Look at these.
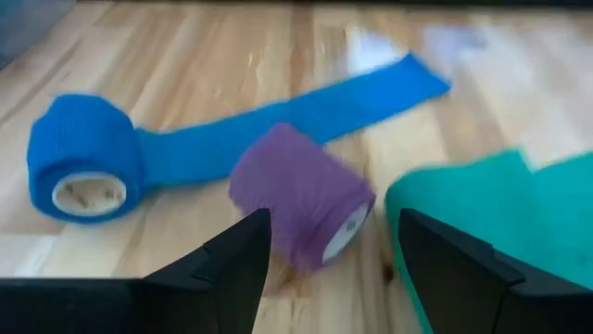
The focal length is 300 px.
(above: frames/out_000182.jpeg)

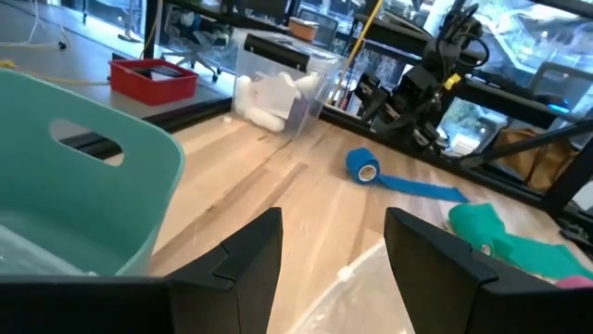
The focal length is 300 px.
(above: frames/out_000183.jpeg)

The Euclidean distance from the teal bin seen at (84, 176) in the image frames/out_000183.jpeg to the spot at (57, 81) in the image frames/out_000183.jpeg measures 282.5 centimeters.
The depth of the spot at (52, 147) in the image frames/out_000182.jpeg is 13.6 centimeters.
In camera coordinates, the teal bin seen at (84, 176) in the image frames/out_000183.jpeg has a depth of 23.1 centimeters.
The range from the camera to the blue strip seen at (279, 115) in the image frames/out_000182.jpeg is 21.8 centimeters.
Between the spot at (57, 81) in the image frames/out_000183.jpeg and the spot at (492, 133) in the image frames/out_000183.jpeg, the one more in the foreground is the spot at (492, 133) in the image frames/out_000183.jpeg.
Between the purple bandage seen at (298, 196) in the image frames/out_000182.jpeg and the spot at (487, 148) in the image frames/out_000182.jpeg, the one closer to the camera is the purple bandage seen at (298, 196) in the image frames/out_000182.jpeg.
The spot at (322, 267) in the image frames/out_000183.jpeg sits 31.6 centimeters from the camera.
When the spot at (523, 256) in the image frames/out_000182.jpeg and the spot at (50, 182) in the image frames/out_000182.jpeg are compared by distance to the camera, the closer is the spot at (523, 256) in the image frames/out_000182.jpeg.
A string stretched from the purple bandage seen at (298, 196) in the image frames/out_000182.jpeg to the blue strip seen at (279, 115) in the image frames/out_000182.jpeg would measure 10.7 centimeters.
